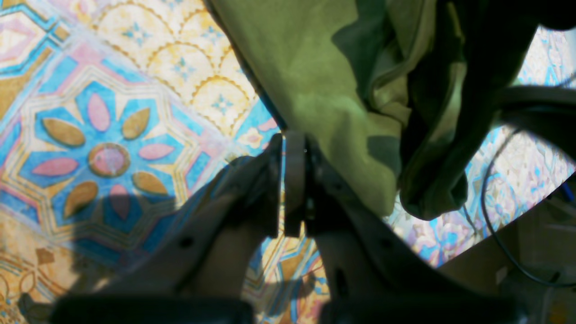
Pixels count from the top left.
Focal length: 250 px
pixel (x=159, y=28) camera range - 0.135 m
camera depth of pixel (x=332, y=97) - 0.158 m
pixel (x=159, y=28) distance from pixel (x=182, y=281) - 0.139 m
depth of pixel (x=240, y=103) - 0.155 m
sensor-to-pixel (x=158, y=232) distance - 0.134 m
